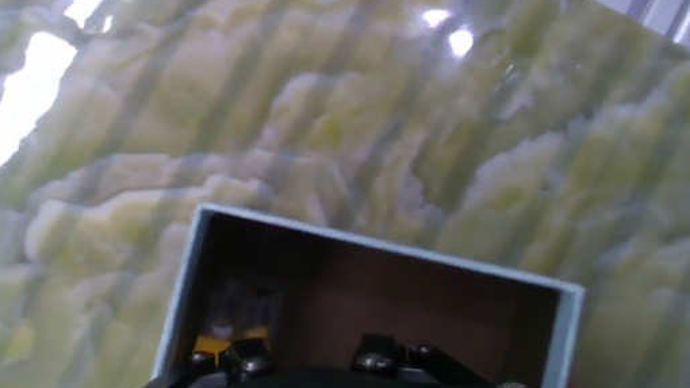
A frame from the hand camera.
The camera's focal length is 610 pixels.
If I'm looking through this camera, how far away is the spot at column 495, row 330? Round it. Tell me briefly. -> Approximately 0.29 meters.
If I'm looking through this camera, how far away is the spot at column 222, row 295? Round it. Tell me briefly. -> Approximately 0.29 meters.
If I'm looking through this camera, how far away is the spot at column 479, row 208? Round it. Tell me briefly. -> Approximately 0.30 meters.
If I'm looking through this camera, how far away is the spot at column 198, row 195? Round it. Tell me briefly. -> Approximately 0.30 meters.
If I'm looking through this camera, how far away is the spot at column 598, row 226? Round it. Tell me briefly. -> Approximately 0.30 meters.
